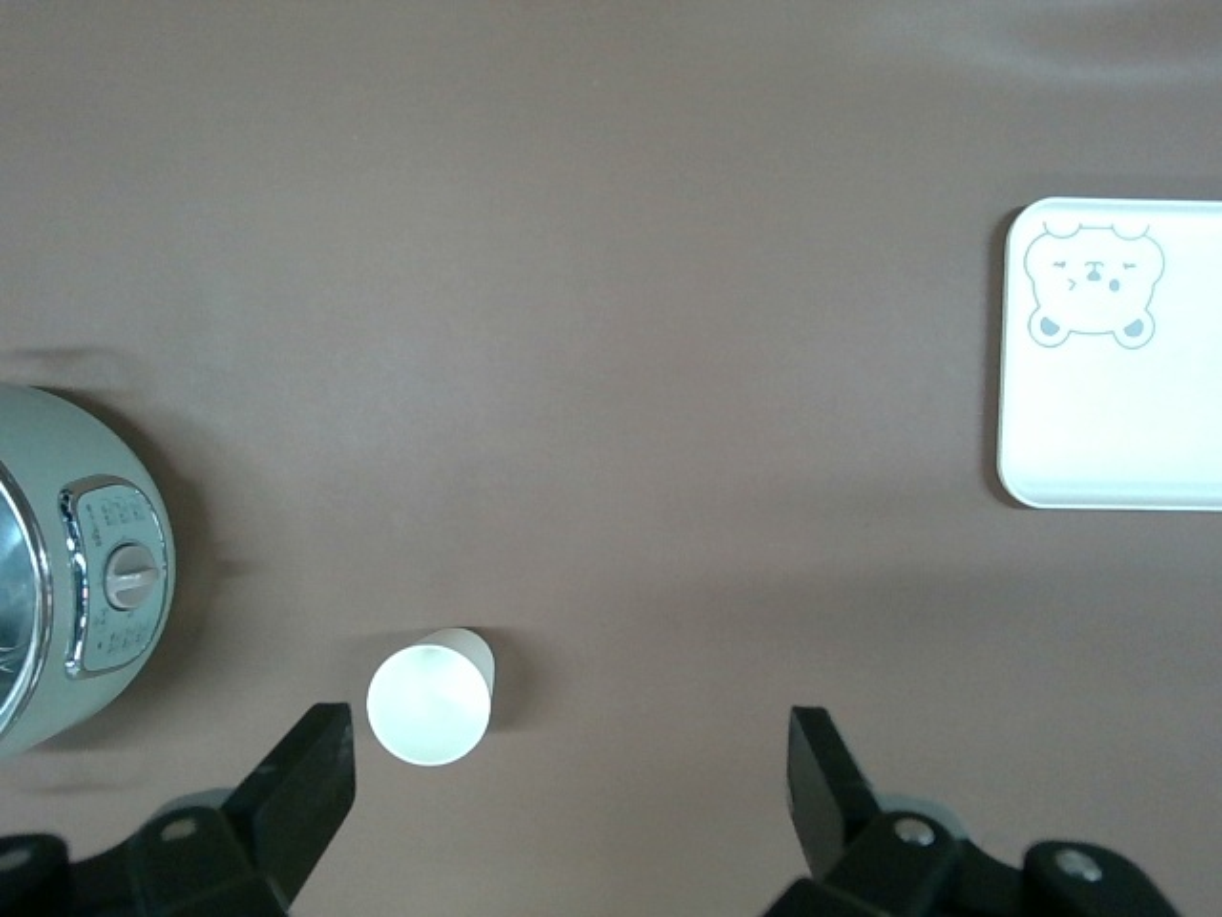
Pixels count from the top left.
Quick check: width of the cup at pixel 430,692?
7.7 centimeters

